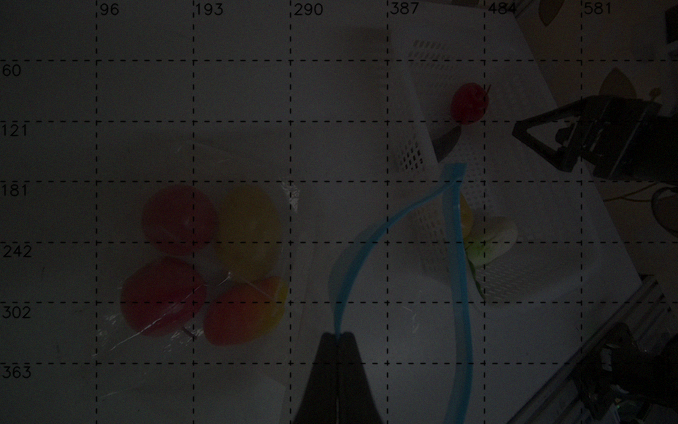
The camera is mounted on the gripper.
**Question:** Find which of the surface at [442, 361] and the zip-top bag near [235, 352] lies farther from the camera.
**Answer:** the surface at [442, 361]

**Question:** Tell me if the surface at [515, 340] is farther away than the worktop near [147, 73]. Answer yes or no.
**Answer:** yes

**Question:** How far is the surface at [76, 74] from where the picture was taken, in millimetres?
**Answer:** 257 millimetres

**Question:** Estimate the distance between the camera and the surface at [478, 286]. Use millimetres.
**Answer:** 245 millimetres

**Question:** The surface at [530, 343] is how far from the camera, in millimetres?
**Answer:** 378 millimetres

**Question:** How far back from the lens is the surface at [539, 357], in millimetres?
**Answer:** 377 millimetres

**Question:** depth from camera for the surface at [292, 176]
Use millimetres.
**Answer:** 312 millimetres

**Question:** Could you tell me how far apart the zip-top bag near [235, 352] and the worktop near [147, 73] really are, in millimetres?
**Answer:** 318 millimetres

